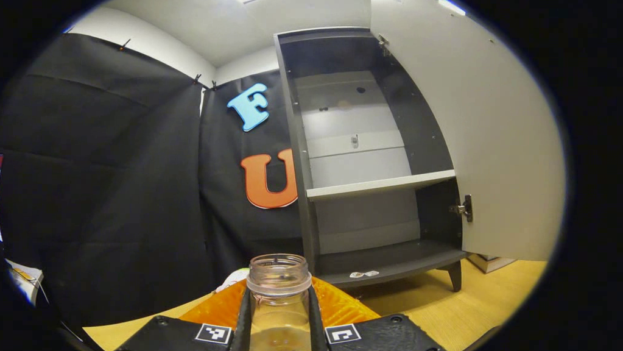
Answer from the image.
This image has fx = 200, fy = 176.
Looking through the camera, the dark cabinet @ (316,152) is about 0.640m away.
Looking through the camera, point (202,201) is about 0.845m away.
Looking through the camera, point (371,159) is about 0.618m away.
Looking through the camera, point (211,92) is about 1.002m away.
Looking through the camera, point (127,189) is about 0.523m away.
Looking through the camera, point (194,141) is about 0.862m away.
